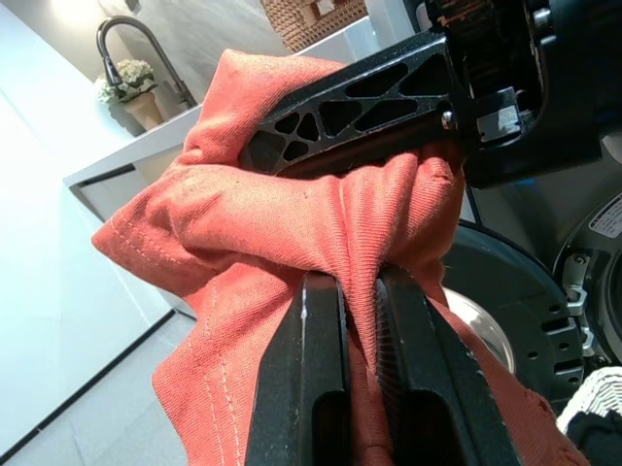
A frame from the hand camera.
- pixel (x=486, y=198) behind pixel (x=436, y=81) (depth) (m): 0.27
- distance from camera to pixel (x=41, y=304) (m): 1.41
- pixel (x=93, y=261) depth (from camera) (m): 1.50
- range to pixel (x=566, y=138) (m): 0.11
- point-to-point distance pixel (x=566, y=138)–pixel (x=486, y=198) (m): 0.30
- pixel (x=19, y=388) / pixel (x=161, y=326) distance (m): 0.53
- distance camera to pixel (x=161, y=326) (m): 1.65
